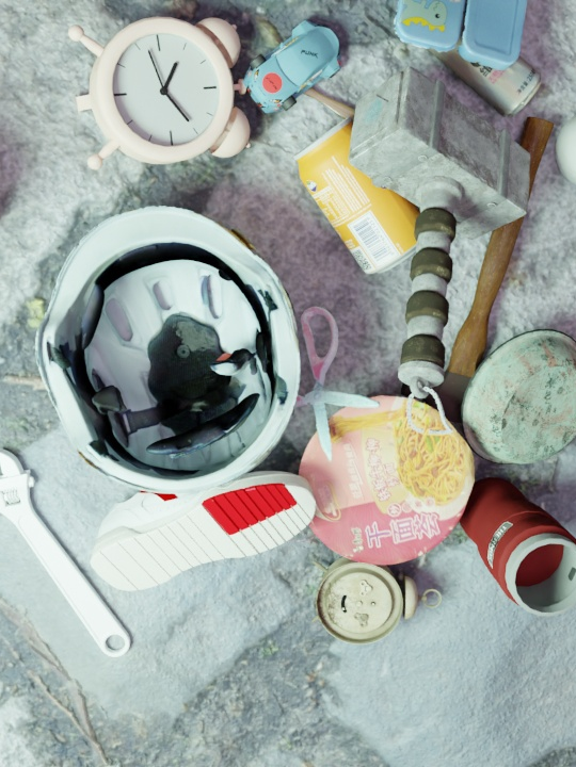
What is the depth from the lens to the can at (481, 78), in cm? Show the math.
Edges: (458, 42), (529, 102)
True size parallel to the image plane: about 9.1 cm
Size in the image = sqrt((529 - 458)^2 + (102 - 42)^2) = 93 px
Focal length: about 980 px
Distance from the camera = focal length * true size / size in the image = 980 * 9.1 / 93 = 95.9 cm
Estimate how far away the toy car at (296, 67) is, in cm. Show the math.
Edges: (255, 103), (334, 33)
True size parallel to the image plane: about 10.2 cm
Size in the image = sqrt((334 - 255)^2 + (103 - 33)^2) = 106 px
Distance from the camera = focal length * true size / size in the image = 980 * 10.2 / 106 = 94.3 cm
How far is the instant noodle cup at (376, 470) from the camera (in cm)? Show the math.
Edges: (298, 473), (475, 473)
True size parallel to the image plane: about 18.6 cm
Size in the image = 475 - 298 = 177 px
Distance from the camera = focal length * true size / size in the image = 980 * 18.6 / 177 = 103.0 cm
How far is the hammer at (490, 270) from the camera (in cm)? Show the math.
Edges: (542, 119), (448, 414)
True size parallel to the image plane: about 32.4 cm
Size in the image = sqrt((542 - 448)^2 + (414 - 119)^2) = 310 px
Distance from the camera = focal length * true size / size in the image = 980 * 32.4 / 310 = 102.4 cm
